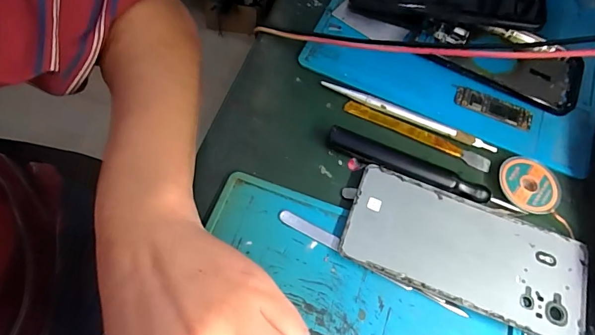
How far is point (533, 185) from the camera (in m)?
0.281
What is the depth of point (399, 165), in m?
0.279
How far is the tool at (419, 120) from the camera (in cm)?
30.8
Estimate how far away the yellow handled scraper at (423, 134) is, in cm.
30.6
